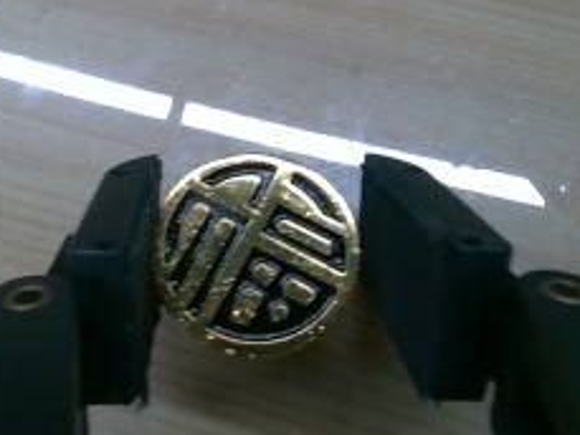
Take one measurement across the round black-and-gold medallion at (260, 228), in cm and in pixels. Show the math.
Actual size ~ 3.1 cm
Edges: (241, 355), (271, 157)
Size in the image = sqrt((271 - 241)**2 + (355 - 157)**2) = 200 px
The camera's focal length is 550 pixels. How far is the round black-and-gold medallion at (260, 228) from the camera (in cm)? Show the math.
Depth = focal length * actual size / size in the image = 550 * 3.1 / 200 = 8.5 cm
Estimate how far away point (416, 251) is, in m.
0.07
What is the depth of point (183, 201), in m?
0.09
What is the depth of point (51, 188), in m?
0.12
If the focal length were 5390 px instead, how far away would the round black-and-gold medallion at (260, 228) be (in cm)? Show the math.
Depth = focal length * actual size / size in the image = 5390 * 3.1 / 200 = 83.5 cm
